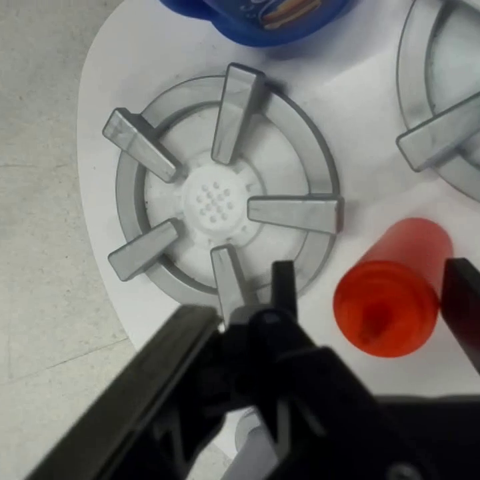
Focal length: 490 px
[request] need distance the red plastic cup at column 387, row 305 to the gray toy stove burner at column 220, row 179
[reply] 13.5 cm
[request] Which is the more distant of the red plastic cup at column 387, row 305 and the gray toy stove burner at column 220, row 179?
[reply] the gray toy stove burner
